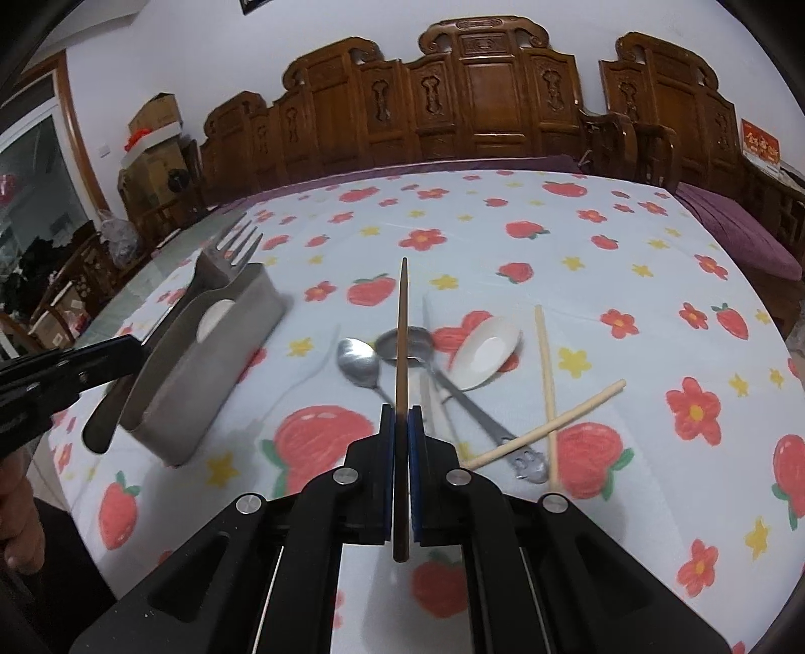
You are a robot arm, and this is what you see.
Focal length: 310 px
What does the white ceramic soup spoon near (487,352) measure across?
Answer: 3.2 centimetres.
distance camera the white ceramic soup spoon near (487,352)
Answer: 20.3 centimetres.
